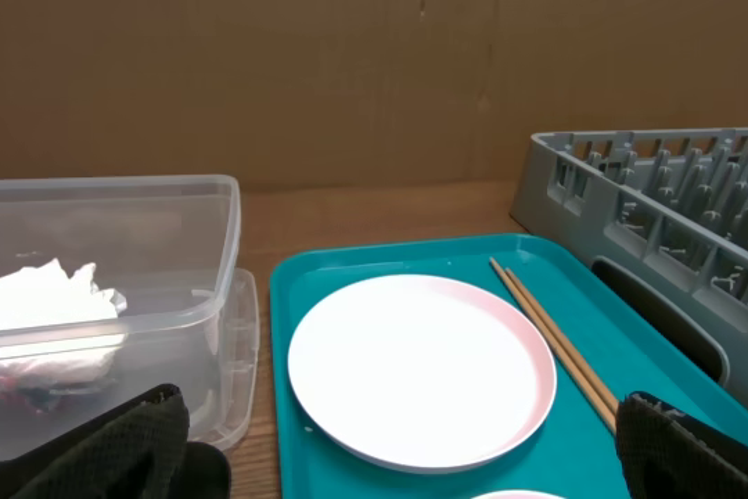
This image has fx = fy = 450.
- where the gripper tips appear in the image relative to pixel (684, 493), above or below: above
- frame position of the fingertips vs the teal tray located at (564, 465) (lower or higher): higher
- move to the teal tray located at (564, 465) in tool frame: right 98 mm, down 164 mm and forward 117 mm
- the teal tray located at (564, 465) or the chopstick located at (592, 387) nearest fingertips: the teal tray
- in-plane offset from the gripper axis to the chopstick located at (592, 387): right 136 mm and down 158 mm
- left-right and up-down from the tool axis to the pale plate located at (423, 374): right 14 mm and down 150 mm
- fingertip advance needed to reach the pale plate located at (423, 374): 181 mm
